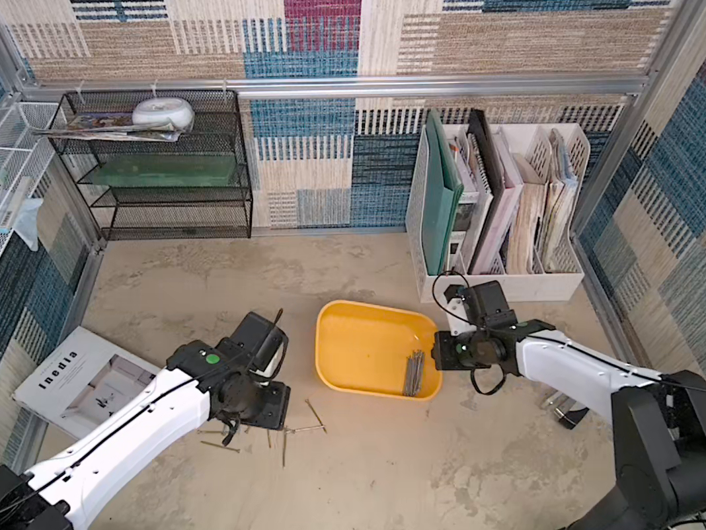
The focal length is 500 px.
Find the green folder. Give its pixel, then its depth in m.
(443, 185), 0.868 m
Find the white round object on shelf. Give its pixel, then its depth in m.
(178, 114), 0.897 m
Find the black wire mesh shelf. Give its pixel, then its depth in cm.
(145, 164), 107.2 cm
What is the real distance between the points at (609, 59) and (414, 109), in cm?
36.6
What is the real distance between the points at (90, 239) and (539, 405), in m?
1.063
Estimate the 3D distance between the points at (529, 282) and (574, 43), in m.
0.457
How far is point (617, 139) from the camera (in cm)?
104.1
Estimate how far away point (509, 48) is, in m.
0.925
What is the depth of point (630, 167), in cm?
105.2
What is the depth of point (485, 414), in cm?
93.4
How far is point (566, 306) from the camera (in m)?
1.083
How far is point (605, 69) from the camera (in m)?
0.956
